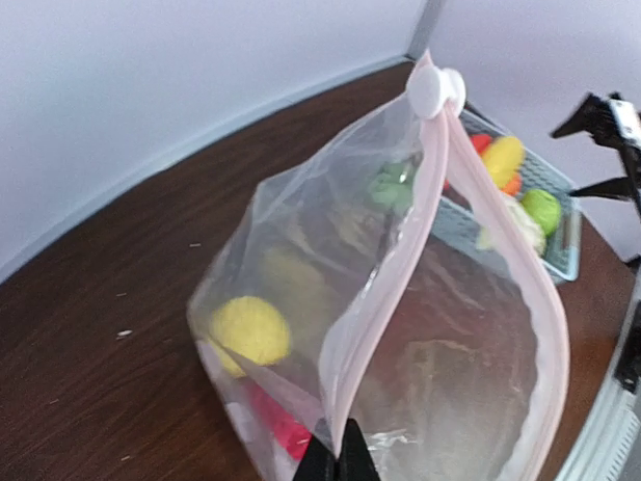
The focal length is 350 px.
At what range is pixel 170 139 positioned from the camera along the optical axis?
0.472 meters

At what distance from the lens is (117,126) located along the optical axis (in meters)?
0.387

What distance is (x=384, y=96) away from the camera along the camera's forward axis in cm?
61.3

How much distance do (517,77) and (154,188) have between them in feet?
2.302

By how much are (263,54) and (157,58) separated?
0.565 ft

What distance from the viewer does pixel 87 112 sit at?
1.108 ft

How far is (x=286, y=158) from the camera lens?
0.501 m

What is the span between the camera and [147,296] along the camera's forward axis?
374 millimetres

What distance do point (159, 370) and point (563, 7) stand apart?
84.1 cm

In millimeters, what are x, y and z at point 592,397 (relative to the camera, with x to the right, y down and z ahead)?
(419, 239, 386)

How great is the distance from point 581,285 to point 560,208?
0.147m

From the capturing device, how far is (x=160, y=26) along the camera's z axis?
1.078ft

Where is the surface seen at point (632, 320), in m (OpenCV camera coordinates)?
(0.593, 0.147, 0.468)

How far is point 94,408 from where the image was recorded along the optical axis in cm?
30.1

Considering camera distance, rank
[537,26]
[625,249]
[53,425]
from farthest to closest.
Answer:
1. [625,249]
2. [537,26]
3. [53,425]

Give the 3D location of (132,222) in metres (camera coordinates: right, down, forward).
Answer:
(-0.247, -0.025, 0.415)

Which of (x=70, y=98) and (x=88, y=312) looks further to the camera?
(x=88, y=312)

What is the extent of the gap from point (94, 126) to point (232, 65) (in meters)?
0.210

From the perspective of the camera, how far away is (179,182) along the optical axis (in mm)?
454

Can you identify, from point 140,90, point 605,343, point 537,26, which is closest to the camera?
point 140,90

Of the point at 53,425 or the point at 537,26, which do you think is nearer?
the point at 53,425

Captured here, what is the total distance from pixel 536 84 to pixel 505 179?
1.045ft
